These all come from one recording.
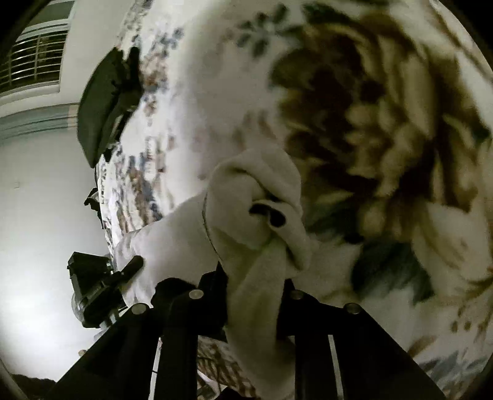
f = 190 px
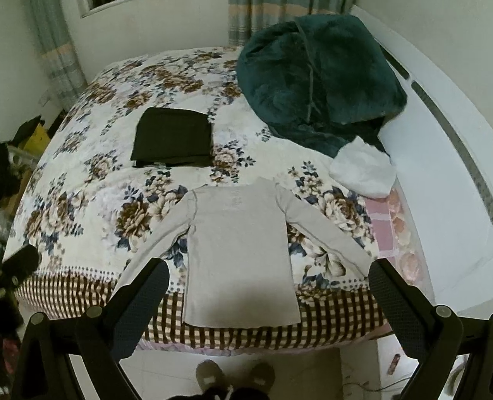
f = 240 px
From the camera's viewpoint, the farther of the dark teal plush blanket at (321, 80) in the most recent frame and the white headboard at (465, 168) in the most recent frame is the dark teal plush blanket.
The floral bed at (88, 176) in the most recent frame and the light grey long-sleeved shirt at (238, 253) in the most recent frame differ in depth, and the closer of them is the light grey long-sleeved shirt.
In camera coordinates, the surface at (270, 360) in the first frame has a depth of seventy-two millimetres.
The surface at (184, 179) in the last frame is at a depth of seven hundred sixty-four millimetres.
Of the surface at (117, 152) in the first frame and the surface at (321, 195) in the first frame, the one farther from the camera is the surface at (117, 152) in the first frame.
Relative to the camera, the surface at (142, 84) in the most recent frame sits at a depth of one thousand eighty-four millimetres.
